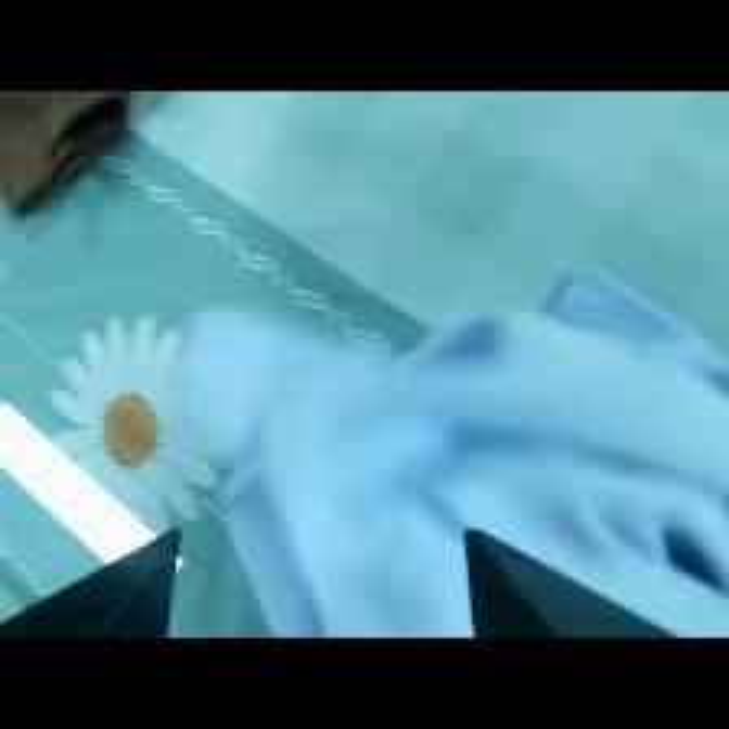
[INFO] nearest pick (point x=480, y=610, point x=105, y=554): point x=480, y=610
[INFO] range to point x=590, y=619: 139 mm
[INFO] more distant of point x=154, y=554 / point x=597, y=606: point x=154, y=554
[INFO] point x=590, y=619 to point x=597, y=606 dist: 7 mm
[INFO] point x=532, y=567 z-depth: 167 mm
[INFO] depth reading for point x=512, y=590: 161 mm
